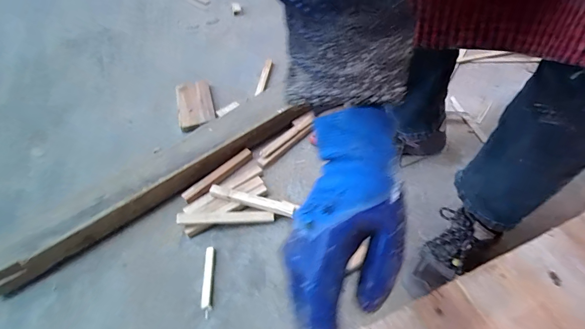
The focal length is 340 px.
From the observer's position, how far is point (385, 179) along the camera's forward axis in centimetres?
24.5

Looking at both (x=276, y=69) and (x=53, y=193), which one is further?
(x=276, y=69)

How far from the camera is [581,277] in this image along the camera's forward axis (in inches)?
16.30

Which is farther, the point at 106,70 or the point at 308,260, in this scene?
the point at 106,70

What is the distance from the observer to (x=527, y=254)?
44.2 cm

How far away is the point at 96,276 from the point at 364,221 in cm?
58.5

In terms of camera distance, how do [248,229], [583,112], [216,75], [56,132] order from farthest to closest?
1. [216,75]
2. [56,132]
3. [248,229]
4. [583,112]

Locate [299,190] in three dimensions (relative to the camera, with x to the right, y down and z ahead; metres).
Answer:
(0.016, 0.056, 0.720)

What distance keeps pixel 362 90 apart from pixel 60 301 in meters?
0.647

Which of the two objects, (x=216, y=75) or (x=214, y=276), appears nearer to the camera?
(x=214, y=276)

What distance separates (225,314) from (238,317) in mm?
23

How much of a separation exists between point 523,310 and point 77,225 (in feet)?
2.329

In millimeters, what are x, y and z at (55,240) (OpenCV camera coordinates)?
(-425, 136, 602)

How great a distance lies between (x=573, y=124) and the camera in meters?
0.364

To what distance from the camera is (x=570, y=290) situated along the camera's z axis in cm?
40.7

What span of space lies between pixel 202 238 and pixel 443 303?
431 mm

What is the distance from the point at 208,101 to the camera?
888 mm

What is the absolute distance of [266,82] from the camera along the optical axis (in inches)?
37.37

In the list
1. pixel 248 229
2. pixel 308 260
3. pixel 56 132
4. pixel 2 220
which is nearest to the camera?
pixel 308 260

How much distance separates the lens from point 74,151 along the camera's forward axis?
80.9cm

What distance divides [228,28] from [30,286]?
94.3cm

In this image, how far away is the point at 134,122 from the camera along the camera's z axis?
0.907 m

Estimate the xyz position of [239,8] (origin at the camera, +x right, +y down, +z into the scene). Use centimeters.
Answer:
(-20.0, -58.8, 126.3)
